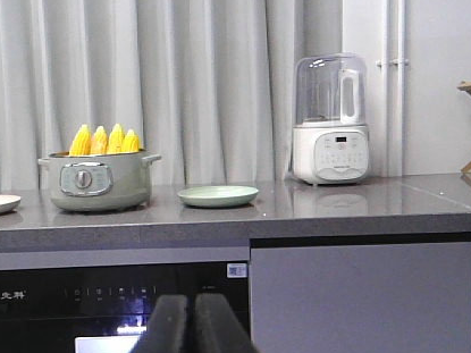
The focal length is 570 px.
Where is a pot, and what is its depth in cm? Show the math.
Pixel: (87, 182)
Endpoints: (49, 182), (150, 180)
Span in pixels = √((150 − 49)² + (182 − 180)²) = 101 px
Physical span ≈ 23.2 cm
Depth = focal length × physical span ÷ span in pixels = 570 × 23.2 ÷ 101 = 130.9 cm
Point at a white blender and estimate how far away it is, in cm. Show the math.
Pixel: (330, 150)
Endpoints: (330, 55), (330, 183)
Span in pixels = 183 − 55 = 128 px
Physical span ≈ 35.5 cm
Depth = focal length × physical span ÷ span in pixels = 570 × 35.5 ÷ 128 = 158.1 cm
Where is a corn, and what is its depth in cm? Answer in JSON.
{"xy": [81, 144], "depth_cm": 140.6}
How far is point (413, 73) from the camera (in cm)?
171.7
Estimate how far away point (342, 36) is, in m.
1.735
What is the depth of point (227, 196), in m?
1.276
